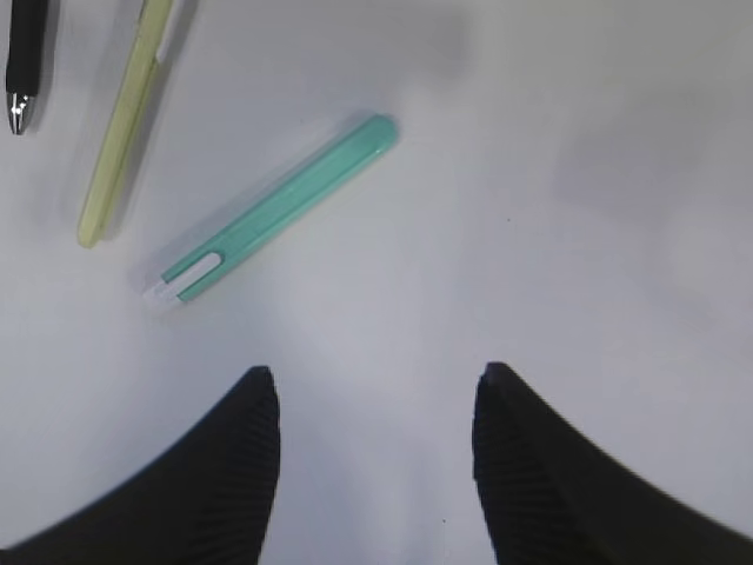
The yellow pen at 122,123 should sit in the middle of the final image. Adding canvas is not allowed, only trimming: which side, left or right?
A: right
B: left
Answer:
A
To shove the yellow pen at 122,123 toward the middle of the image, which side of it do you press on, left or right?
A: right
B: left
Answer:
B
